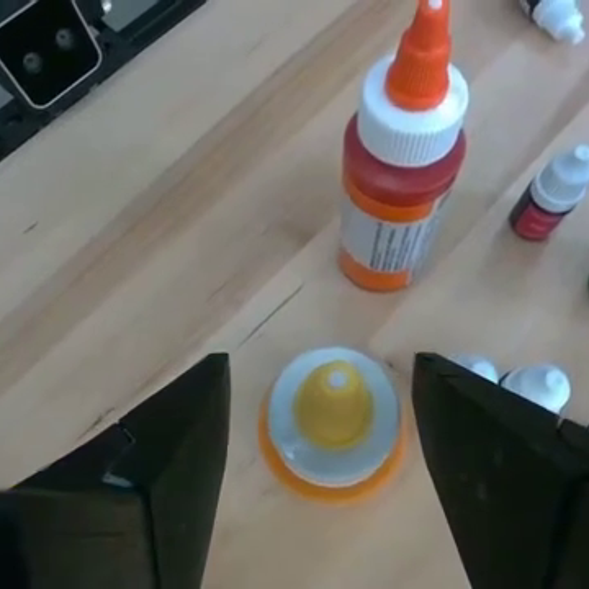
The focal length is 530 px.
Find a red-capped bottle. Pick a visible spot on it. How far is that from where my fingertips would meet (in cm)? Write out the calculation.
Where the fingertips would meet: at (332, 381), depth ≈ 10.9 cm
Red-capped bottle: at (403, 141), depth ≈ 13.5 cm
Forward = object depth − fingertip depth = 13.5 − 10.9 = 2.6 cm
Right of the fingertips ≈ 2.1 cm
Down from the fingertips ≈ -5.7 cm
Distance = √(forward² + right² + down²) = √(2.6² + 2.1² + (-5.7)²) = 6.6 cm
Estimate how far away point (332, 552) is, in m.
0.181
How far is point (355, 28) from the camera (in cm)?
27.2
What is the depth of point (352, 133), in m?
0.150
